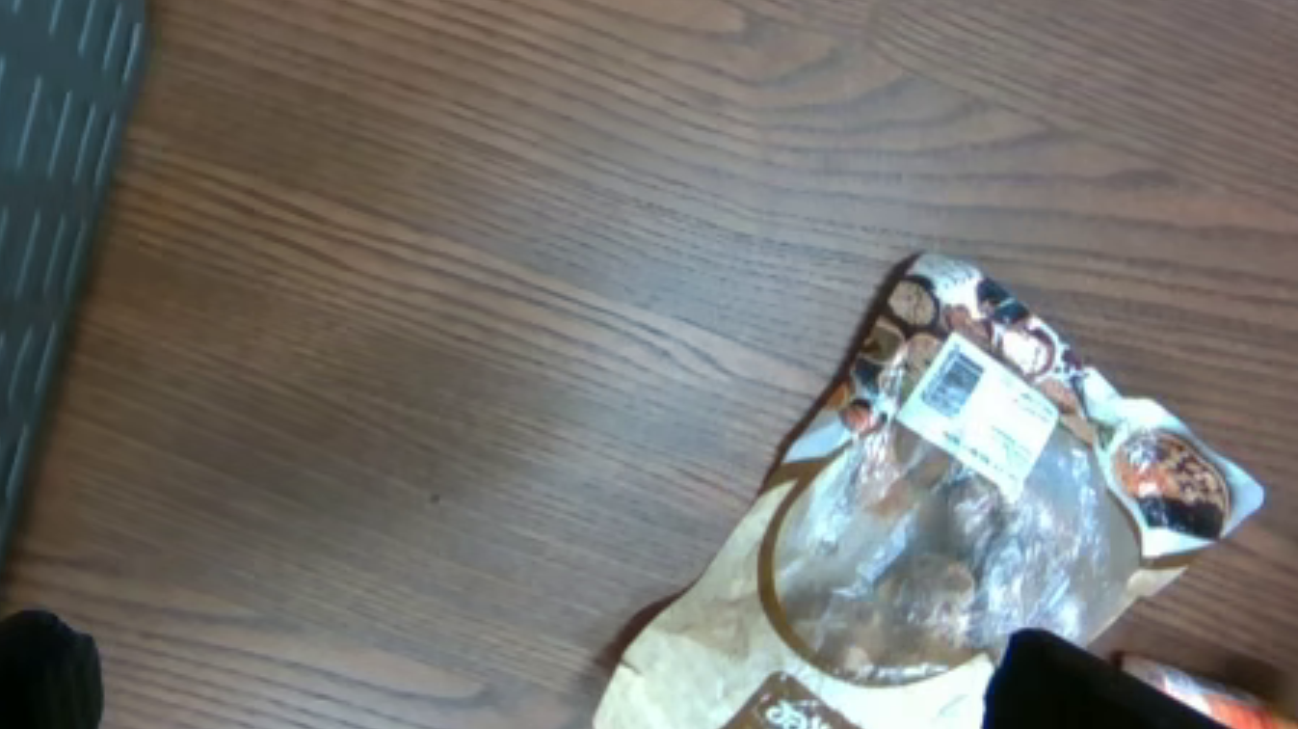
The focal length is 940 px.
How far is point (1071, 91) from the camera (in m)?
0.373
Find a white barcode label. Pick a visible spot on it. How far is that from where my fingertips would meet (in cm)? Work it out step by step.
Where the fingertips would meet: at (527, 671), depth: about 9.5 cm
White barcode label: at (978, 412), depth: about 34.6 cm
Forward = object depth - fingertip depth = 34.6 - 9.5 = 25.1 cm
Right of the fingertips: about 16.4 cm
Down from the fingertips: about -0.7 cm
Total distance = sqrt(forward^2 + right^2 + down^2) = sqrt(25.1^2 + 16.4^2 + (-0.7)^2) = 30.0 cm
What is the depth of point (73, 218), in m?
0.323
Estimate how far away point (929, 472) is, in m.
0.349
